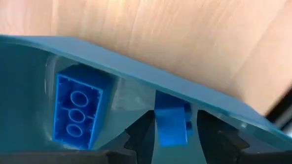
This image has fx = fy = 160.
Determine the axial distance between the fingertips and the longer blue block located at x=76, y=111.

1.0 centimeters.

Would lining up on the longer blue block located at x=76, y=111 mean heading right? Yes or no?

No.

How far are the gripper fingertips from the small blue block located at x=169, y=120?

1.2 centimeters, roughly.

